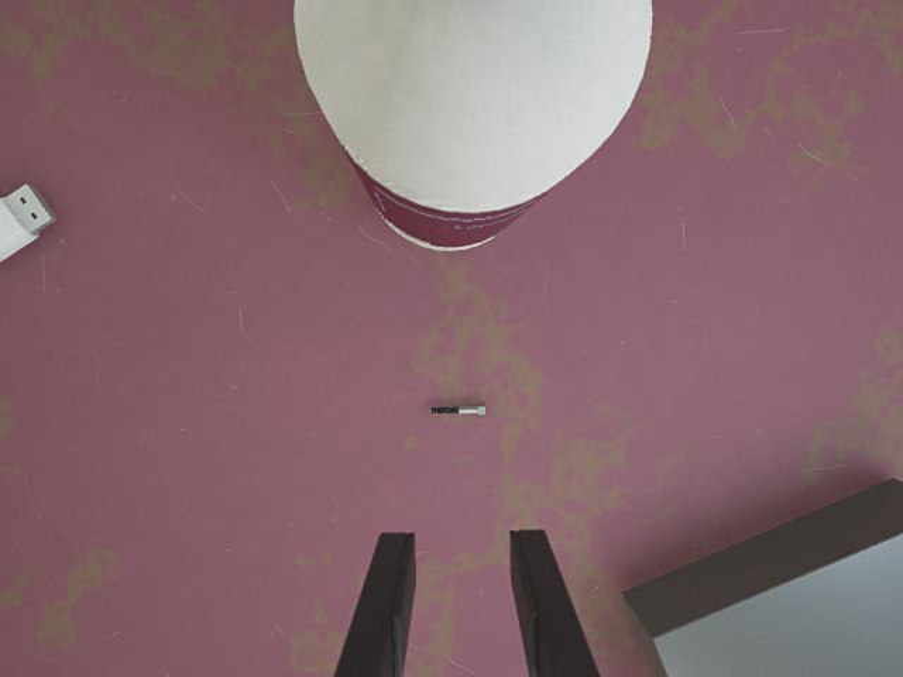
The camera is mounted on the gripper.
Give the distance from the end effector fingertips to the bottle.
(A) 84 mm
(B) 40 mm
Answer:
A
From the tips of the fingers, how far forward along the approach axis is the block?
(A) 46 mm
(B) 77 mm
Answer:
B
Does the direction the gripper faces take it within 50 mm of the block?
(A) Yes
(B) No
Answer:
B
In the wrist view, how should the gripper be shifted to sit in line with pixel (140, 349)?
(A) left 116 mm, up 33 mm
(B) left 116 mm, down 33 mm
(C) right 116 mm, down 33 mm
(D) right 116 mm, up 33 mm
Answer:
A
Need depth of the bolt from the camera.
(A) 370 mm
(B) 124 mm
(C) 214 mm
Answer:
C
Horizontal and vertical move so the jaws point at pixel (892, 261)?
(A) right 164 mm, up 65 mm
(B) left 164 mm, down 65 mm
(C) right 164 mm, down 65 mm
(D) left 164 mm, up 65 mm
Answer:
A
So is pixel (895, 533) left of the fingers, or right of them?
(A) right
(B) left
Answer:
A
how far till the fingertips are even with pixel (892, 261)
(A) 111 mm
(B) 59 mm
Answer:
A
